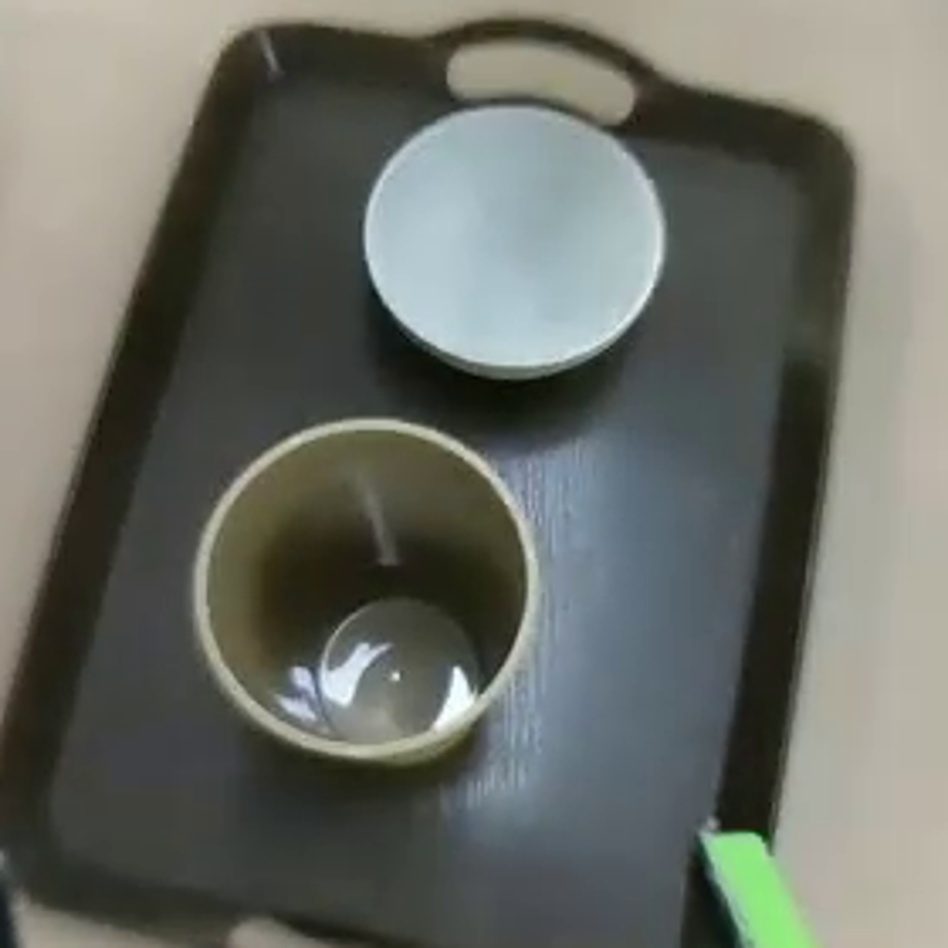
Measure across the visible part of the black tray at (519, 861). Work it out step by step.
Physical size: about 28.8 cm
Edges: (96, 415), (807, 587)
Size in pixels = sqrt((807 - 96)^2 + (587 - 415)^2) = 732 px
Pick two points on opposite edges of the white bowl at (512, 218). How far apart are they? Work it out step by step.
Physical size: about 11.3 cm
Edges: (367, 242), (661, 242)
Size in pixels = 661 - 367 = 294 px
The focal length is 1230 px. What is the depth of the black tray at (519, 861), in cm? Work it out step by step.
Distance from the camera = focal length * physical size / size in pixels = 1230 * 28.8 / 732 = 48.4 cm
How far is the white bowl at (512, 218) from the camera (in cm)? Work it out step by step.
Distance from the camera = focal length * physical size / size in pixels = 1230 * 11.3 / 294 = 47.3 cm
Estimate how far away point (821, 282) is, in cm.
50.2
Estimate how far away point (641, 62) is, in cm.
51.3
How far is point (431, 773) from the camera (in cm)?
45.6
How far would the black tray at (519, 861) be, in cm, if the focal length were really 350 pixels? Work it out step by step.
Distance from the camera = focal length * physical size / size in pixels = 350 * 28.8 / 732 = 13.8 cm
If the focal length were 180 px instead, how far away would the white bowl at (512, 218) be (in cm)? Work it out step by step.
Distance from the camera = focal length * physical size / size in pixels = 180 * 11.3 / 294 = 6.9 cm
